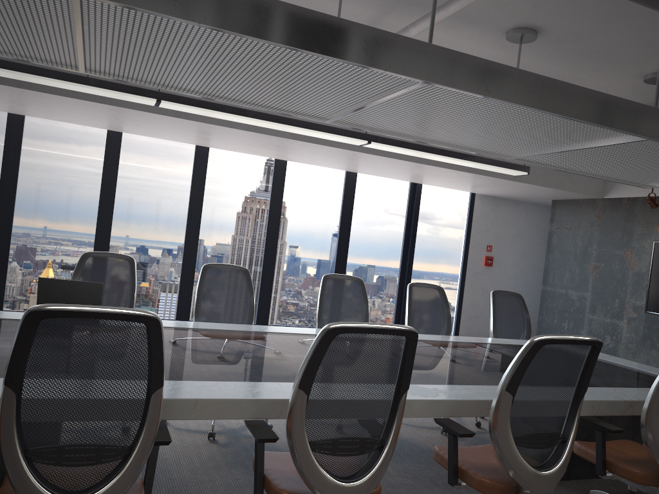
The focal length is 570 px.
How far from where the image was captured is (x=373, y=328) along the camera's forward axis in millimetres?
2015

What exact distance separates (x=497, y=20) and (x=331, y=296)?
2643 millimetres

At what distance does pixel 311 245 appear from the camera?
8644 mm

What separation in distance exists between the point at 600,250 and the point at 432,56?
636 centimetres

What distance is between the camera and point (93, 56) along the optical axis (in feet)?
10.4

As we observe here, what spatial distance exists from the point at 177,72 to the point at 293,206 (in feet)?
17.1

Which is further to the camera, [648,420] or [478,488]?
[648,420]

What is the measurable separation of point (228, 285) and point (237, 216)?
3.74m

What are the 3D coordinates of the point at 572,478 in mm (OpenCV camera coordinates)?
(1670, 1590, 3923)

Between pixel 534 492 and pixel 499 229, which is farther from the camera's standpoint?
pixel 499 229

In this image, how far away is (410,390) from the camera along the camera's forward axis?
284 centimetres

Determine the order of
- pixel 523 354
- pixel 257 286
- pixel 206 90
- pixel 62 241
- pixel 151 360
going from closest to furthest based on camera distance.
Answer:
1. pixel 151 360
2. pixel 523 354
3. pixel 206 90
4. pixel 62 241
5. pixel 257 286

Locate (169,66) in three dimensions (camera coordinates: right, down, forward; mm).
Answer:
(-900, -1016, 3213)

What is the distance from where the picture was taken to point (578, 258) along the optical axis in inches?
336

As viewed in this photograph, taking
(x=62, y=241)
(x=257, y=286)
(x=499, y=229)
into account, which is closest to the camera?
(x=62, y=241)

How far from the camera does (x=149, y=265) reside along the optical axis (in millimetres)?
7767

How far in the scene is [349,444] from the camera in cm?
218

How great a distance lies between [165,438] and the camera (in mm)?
2110

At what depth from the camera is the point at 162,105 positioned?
194 inches

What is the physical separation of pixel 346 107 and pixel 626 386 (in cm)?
251

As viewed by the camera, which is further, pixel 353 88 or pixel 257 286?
pixel 257 286

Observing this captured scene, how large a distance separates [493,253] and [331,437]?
8123mm

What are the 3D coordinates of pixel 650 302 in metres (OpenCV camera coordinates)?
(4.06, 0.70, 7.22)
